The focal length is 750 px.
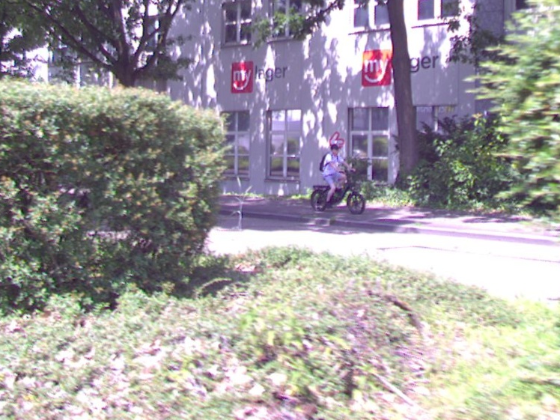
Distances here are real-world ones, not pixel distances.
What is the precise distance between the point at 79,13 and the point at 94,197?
23837mm

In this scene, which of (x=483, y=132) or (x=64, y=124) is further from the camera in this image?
(x=483, y=132)

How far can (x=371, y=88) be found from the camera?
2900 centimetres

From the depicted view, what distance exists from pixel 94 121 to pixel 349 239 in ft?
30.6

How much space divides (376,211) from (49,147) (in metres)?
14.8

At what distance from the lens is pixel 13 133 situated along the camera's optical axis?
4426 mm

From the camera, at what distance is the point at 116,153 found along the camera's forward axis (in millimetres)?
5120

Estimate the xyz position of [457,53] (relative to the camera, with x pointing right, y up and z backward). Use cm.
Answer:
(575, 492, -2367)

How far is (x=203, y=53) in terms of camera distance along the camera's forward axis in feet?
116

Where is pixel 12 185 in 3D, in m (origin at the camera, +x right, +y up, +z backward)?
(-1.57, 0.15, -4.45)

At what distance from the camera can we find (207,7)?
35.0 metres

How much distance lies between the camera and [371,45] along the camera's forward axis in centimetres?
2883

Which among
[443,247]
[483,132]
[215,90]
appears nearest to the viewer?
[443,247]

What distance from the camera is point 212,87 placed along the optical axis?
115 ft

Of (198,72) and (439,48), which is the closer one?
(439,48)

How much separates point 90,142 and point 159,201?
63 centimetres

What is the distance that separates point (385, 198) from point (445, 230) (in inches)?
192

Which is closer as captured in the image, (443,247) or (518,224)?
(443,247)

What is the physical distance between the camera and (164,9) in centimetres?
3165

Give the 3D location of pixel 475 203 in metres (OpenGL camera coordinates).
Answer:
(4.91, 0.18, -18.63)

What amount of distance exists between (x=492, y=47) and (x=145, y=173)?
19417 mm

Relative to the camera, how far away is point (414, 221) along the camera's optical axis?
647 inches

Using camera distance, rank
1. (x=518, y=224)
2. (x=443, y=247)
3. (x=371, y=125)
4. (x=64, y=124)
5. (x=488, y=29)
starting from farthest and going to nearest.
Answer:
(x=371, y=125) → (x=488, y=29) → (x=518, y=224) → (x=443, y=247) → (x=64, y=124)
